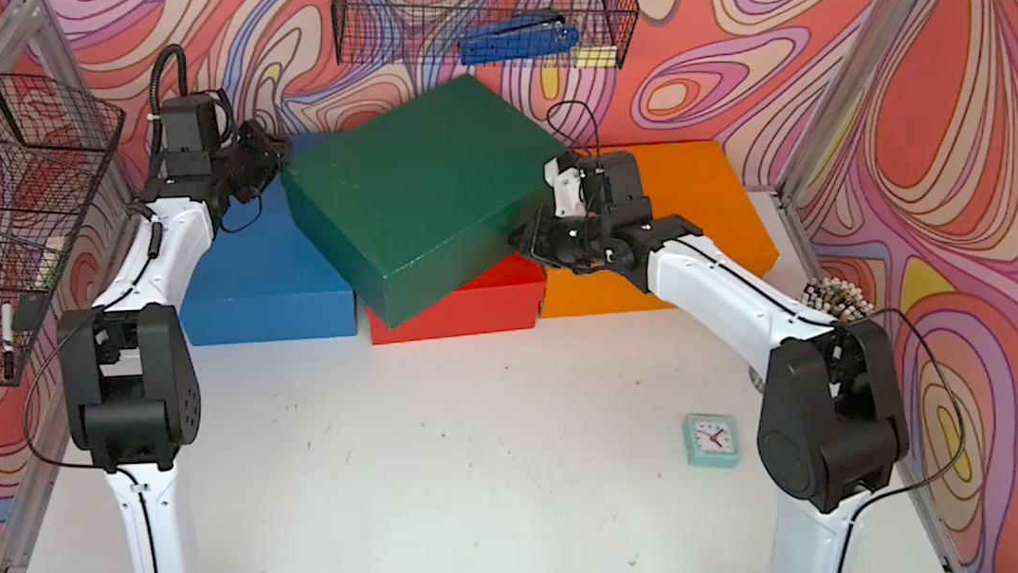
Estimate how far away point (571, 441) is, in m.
0.939
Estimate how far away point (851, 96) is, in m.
1.076
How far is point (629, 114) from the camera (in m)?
1.159
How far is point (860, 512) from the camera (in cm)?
55.9
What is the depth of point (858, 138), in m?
1.086
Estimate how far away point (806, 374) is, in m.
0.515
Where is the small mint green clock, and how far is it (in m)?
(712, 446), 0.911 m
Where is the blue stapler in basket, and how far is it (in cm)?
(523, 37), 83.1 cm
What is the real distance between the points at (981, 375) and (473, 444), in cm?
62.1
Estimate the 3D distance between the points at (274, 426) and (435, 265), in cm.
34.0
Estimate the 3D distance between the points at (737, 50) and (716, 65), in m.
0.036
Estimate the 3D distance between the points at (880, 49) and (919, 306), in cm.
37.9
